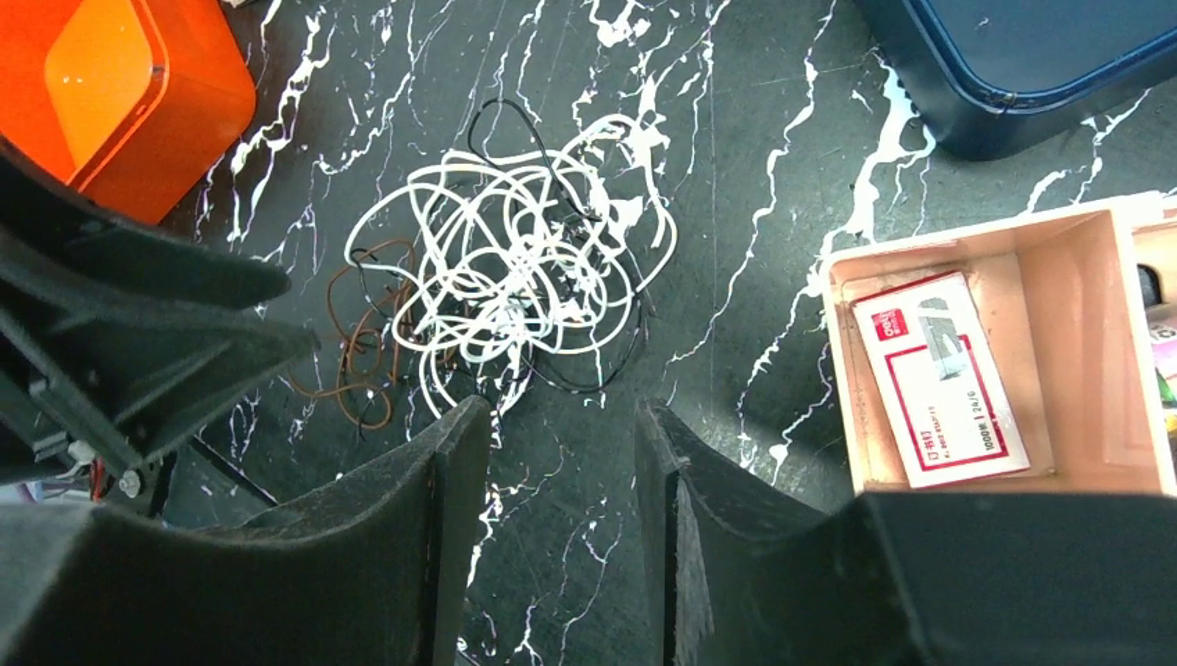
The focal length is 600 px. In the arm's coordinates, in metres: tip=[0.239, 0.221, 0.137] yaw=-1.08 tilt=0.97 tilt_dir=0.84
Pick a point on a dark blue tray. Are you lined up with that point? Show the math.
Dark blue tray: at (1011, 65)
Going straight down, the gripper lands at: (693, 382)
Gap right in the picture: about 0.107 m
Gap up in the picture: about 0.094 m
Picture right, in the arm's axes = (cos(yaw), sin(yaw)) = (cos(-1.08), sin(-1.08)) = (0.471, -0.882)
Picture up, in the arm's axes = (-sin(yaw), cos(yaw)) = (0.882, 0.471)
Move = gap right * picture right + gap up * picture up = 0.107 * (0.471, -0.882) + 0.094 * (0.882, 0.471) = (0.133, -0.050) m
New position = tip + move = (0.239, 0.221) + (0.133, -0.050) = (0.372, 0.171) m
Length of the move = sqrt(0.133^2 + (-0.050)^2) = 0.142 m
Lined up (within 0.02 m)? 0.142 >= 0.02, so no
